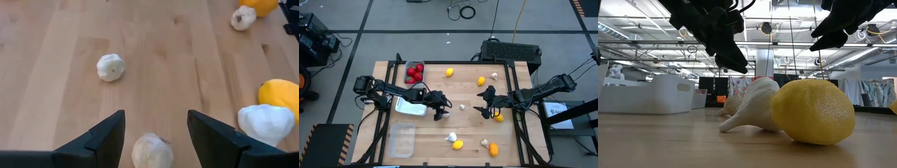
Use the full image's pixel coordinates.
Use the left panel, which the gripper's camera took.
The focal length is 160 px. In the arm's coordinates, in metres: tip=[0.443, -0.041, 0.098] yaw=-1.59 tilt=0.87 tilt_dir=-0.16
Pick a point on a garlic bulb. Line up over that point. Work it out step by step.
Garlic bulb: at (152, 156)
Going straight down, the gripper lands at: (141, 141)
Error right in the image ≈ 0.009 m
Error up in the image ≈ -0.016 m
Image right, in the arm's axes = (cos(yaw), sin(yaw)) = (cos(-1.59), sin(-1.59)) = (-0.019, -1.000)
Image up, in the arm's axes = (-sin(yaw), cos(yaw)) = (1.000, -0.019)
Move = error right * image right + error up * image up = 0.009 * (-0.019, -1.000) + (-0.016) * (1.000, -0.019) = (-0.016, -0.009) m
New position = tip + move = (0.443, -0.041) + (-0.016, -0.009) = (0.427, -0.050) m
Distance to move = sqrt((-0.016)^2 + (-0.009)^2) = 0.018 m
Lined up to begin with (within 0.02 m)? 0.018 < 0.02, so yes
